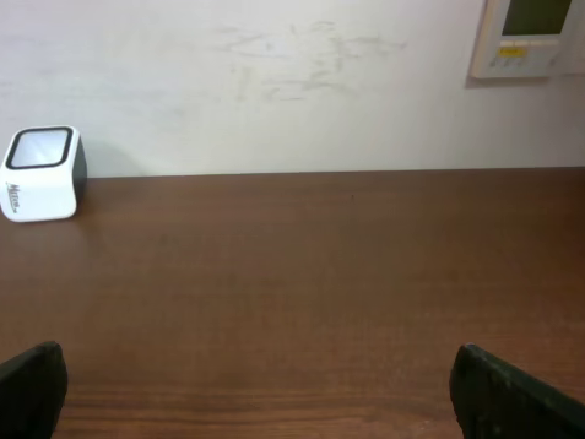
What distance separates pixel column 183, row 58 from the camera? about 538 millimetres
How far back from the lens is pixel column 524, row 331? about 353 millimetres
distance from camera to pixel column 99, row 200? about 539 millimetres
